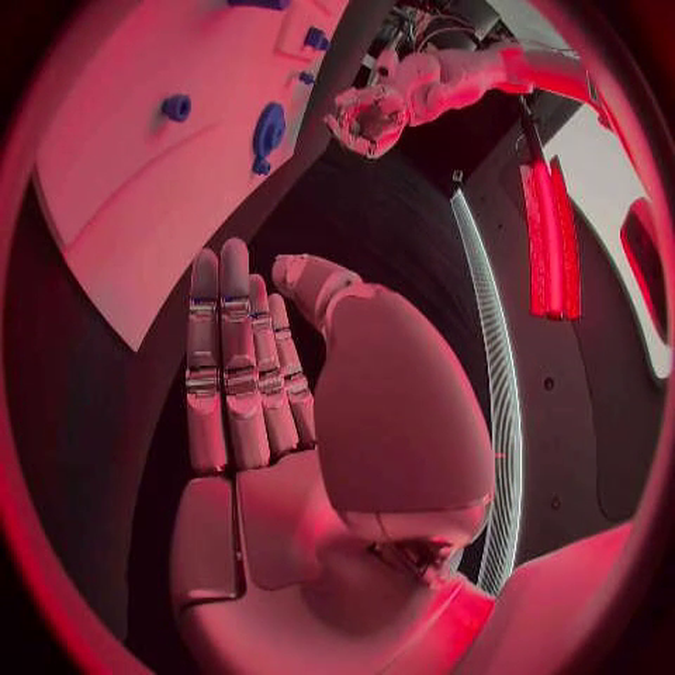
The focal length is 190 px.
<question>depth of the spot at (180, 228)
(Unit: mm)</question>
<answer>Roughly 129 mm</answer>
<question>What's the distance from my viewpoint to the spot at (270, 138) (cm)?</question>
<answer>Roughly 18.3 cm</answer>
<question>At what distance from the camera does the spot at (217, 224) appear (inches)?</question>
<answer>Roughly 7.6 in</answer>
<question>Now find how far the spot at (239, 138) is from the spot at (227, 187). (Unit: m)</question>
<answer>Roughly 0.050 m</answer>
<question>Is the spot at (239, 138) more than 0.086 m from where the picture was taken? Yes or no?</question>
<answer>Yes</answer>
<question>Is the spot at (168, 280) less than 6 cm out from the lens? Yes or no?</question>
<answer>No</answer>
